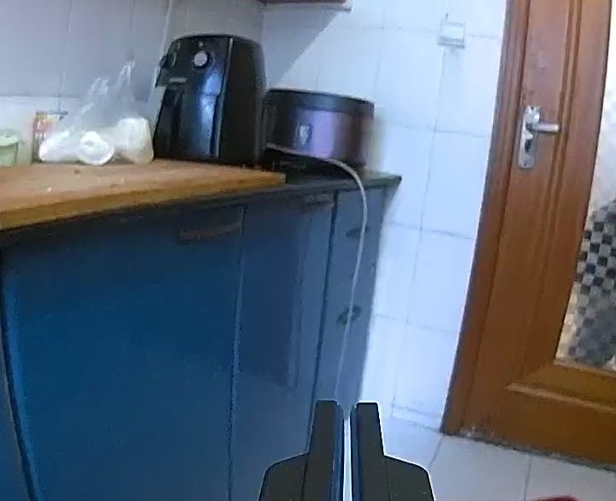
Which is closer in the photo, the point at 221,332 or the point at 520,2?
the point at 221,332

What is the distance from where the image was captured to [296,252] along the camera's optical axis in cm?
109.4

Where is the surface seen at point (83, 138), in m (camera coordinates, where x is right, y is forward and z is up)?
(-0.399, 0.864, 0.200)

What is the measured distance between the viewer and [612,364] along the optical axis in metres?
1.38

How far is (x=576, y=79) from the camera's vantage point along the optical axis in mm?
1280

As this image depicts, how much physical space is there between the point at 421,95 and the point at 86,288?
118.5cm

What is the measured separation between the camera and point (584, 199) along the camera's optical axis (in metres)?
1.33

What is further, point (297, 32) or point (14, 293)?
point (297, 32)

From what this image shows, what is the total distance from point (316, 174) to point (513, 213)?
0.59 metres

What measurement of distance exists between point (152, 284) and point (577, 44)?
4.173 feet

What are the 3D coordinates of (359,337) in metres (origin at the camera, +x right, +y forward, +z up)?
(0.155, 1.575, -0.263)

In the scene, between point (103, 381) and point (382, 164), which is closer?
point (103, 381)

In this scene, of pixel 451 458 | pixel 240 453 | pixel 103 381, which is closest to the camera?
pixel 103 381

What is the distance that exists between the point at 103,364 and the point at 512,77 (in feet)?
4.17

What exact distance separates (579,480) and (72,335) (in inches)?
57.42

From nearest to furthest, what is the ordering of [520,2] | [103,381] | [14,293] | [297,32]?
[14,293] < [103,381] < [520,2] < [297,32]

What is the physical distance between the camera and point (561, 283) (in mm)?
1390

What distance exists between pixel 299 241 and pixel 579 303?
0.87 m

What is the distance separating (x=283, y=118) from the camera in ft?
4.51

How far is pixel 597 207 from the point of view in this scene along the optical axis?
131.8 cm

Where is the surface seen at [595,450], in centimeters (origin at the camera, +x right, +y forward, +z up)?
(89.0, 139.0, -62.2)

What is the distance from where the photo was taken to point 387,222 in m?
1.59

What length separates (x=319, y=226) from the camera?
116.9cm
